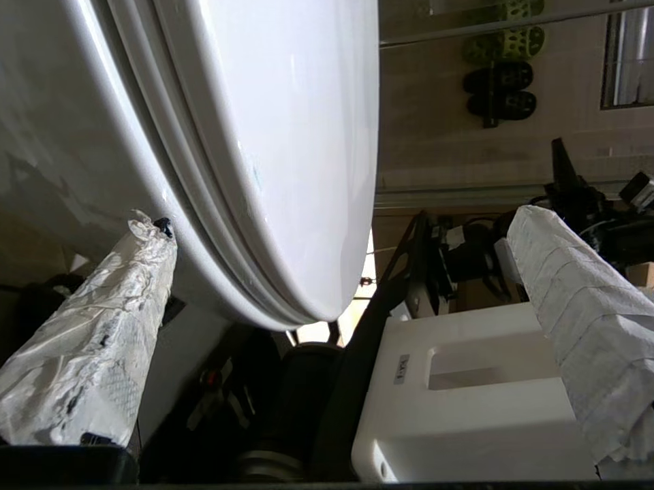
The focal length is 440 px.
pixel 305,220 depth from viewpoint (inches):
10.7
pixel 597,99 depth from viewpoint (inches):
65.6
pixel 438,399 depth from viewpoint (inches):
15.1
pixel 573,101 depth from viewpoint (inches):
66.2
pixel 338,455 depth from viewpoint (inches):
14.6
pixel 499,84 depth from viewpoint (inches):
66.9
